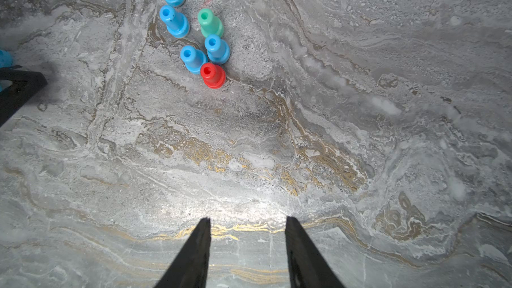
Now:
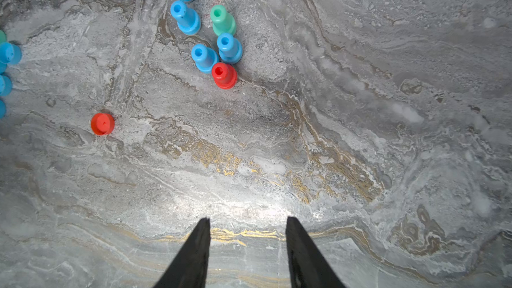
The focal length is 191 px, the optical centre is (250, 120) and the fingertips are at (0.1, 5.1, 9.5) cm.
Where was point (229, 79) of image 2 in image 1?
[217, 78]
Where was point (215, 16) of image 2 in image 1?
[203, 19]
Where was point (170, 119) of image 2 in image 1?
[161, 119]
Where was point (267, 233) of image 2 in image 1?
[258, 226]
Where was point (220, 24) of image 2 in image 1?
[207, 27]
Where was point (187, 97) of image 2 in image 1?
[178, 97]
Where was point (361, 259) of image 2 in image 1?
[349, 247]
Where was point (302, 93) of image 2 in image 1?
[287, 90]
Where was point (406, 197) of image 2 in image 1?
[388, 185]
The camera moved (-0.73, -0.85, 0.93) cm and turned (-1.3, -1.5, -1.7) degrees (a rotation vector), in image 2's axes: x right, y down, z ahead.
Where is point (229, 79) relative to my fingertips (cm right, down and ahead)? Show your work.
Match in image 1: (217, 78)
Lens distortion: small
With the camera's turn undone = (217, 78) rotated by (1.3, 1.5, 1.7) degrees = (223, 73)
Disparity in x = 223 - 229 = -6 px, too small to triangulate
Depth by eye ≈ 20.1 cm
Right of the camera ≈ -2.2 cm
Down from the camera ≈ -4.0 cm
Offset = (right, down, depth) - fingertips = (-2.2, -4.0, 20.1) - (0.1, 5.1, 9.5) = (-2.3, -9.1, 10.6) cm
Is that point where the fingertips would close? no
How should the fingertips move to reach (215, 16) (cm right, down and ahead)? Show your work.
Match in image 1: (203, 19)
Lens distortion: small
With the camera's turn undone = (203, 19) rotated by (1.3, 1.5, 1.7) degrees = (211, 13)
Disparity in x = 211 - 215 = -4 px, too small to triangulate
Depth by eye ≈ 19.1 cm
Right of the camera ≈ -3.4 cm
Down from the camera ≈ -9.7 cm
Offset = (right, down, depth) - fingertips = (-3.4, -9.7, 19.1) - (0.1, 5.1, 9.5) = (-3.5, -14.8, 9.6) cm
Is that point where the fingertips would close? no
